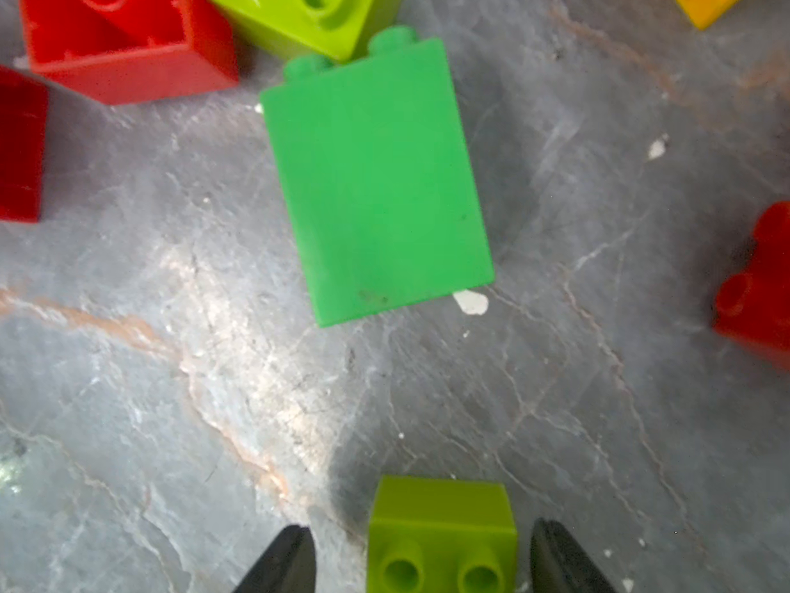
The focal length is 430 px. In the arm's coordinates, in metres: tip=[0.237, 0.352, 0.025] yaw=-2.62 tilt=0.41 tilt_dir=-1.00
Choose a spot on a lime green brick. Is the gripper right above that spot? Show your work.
Lime green brick: pixel (442, 574)
Where the gripper would land: (424, 544)
Error right in the image: about 0.004 m
Error up in the image: about -0.003 m
Image right, in the arm's axes = (cos(yaw), sin(yaw)) = (cos(-2.62), sin(-2.62)) = (-0.867, -0.498)
Image up, in the arm's axes = (-sin(yaw), cos(yaw)) = (0.498, -0.867)
Move = error right * image right + error up * image up = 0.004 * (-0.867, -0.498) + (-0.003) * (0.498, -0.867) = (-0.005, 0.001) m
New position = tip + move = (0.237, 0.352) + (-0.005, 0.001) = (0.232, 0.353) m
Distance to move = sqrt((-0.005)^2 + 0.001^2) = 0.005 m
Lined up (within 0.02 m)? 0.005 < 0.02, so yes
